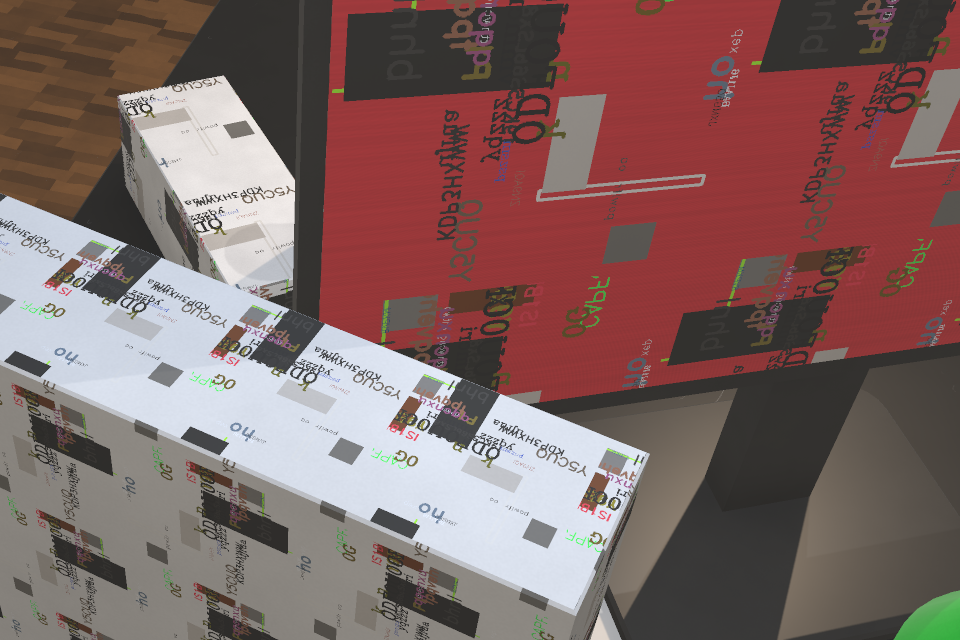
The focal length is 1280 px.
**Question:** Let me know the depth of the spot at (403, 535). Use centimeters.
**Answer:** 29.3

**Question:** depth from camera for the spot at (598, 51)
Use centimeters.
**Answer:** 45.2

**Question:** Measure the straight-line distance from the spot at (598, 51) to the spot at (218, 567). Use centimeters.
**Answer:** 22.6

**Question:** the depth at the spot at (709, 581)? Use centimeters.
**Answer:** 67.6

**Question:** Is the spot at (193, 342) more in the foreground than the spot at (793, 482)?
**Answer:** yes

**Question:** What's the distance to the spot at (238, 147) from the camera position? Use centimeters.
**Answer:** 79.4

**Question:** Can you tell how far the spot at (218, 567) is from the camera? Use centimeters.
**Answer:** 33.4

